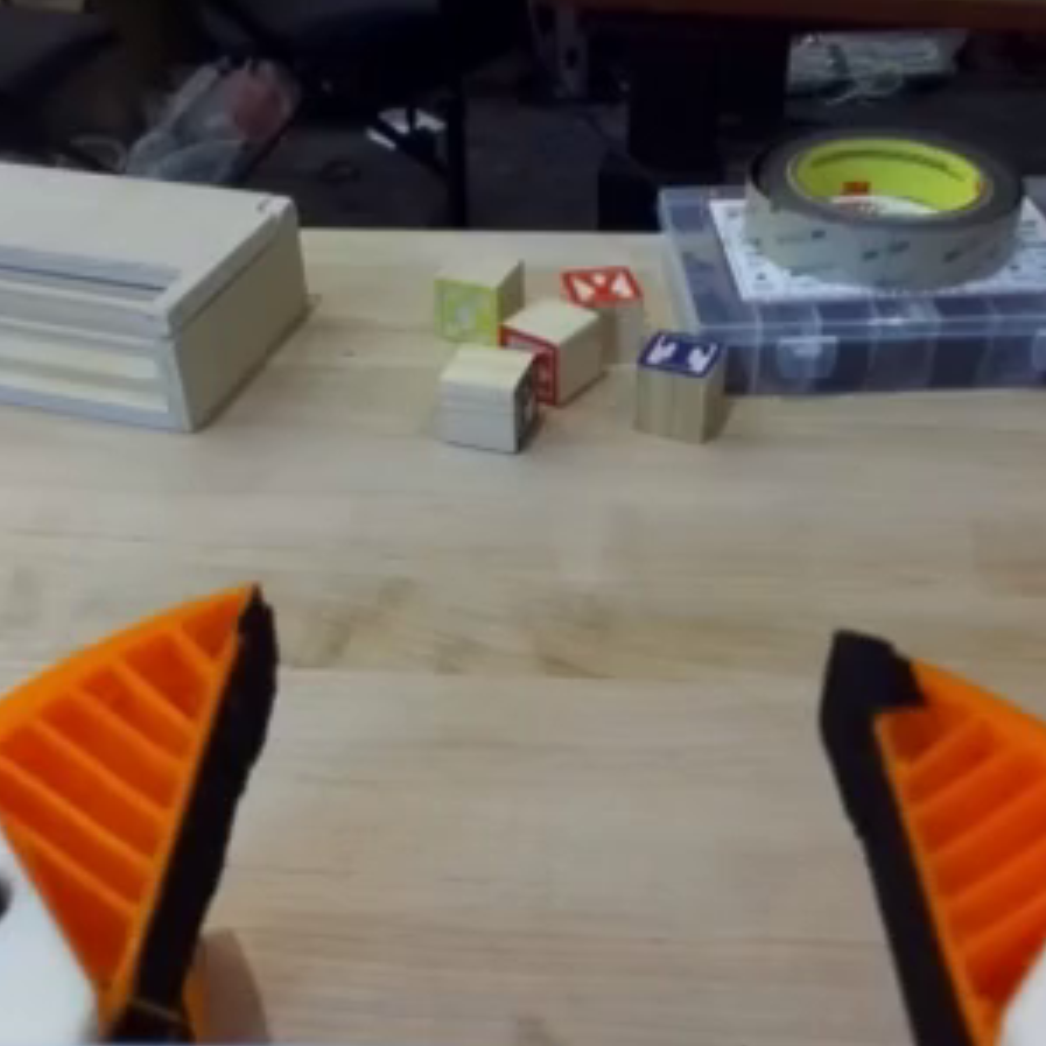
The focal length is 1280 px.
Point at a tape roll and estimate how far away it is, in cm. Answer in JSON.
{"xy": [918, 218], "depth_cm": 50.6}
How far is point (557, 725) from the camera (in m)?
0.384
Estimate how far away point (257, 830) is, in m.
0.355
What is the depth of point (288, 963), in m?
0.323
